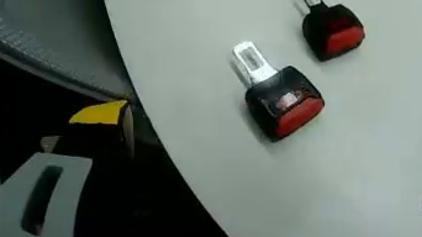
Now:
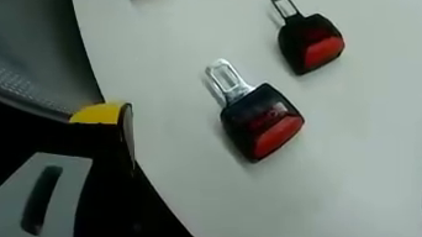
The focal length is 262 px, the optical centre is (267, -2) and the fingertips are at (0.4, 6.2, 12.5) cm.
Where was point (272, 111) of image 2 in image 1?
[295, 92]
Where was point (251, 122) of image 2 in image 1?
[275, 102]
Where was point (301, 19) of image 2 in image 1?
[325, 8]
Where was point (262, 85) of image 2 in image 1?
[286, 68]
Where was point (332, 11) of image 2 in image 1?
[354, 3]
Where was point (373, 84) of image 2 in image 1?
[391, 75]
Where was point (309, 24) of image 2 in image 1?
[332, 13]
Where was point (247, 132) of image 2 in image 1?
[270, 112]
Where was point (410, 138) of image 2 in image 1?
[417, 132]
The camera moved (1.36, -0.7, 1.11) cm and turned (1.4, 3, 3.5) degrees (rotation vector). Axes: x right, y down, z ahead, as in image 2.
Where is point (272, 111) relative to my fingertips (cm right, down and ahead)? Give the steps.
Match in image 1: (295, 92)
Lens distortion: too large to triangulate
Depth by eye ≈ 18.3 cm
Right of the camera ≈ 0.3 cm
Down from the camera ≈ 8.5 cm
From the fingertips = (right, down, depth) - fingertips = (0.3, 8.5, 18.3) - (0.4, 6.2, 12.5) = (-0.1, 2.3, 5.8) cm
Would the fingertips close on that exact spot? no
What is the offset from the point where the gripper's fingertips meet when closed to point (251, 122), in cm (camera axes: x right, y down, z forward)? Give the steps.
Match in image 1: (275, 102)
Lens distortion: too large to triangulate
Depth by eye ≈ 17.6 cm
Right of the camera ≈ -1.2 cm
Down from the camera ≈ 9.0 cm
From the fingertips = (right, down, depth) - fingertips = (-1.2, 9.0, 17.6) - (0.4, 6.2, 12.5) = (-1.6, 2.8, 5.1) cm
Would the fingertips close on that exact spot? no
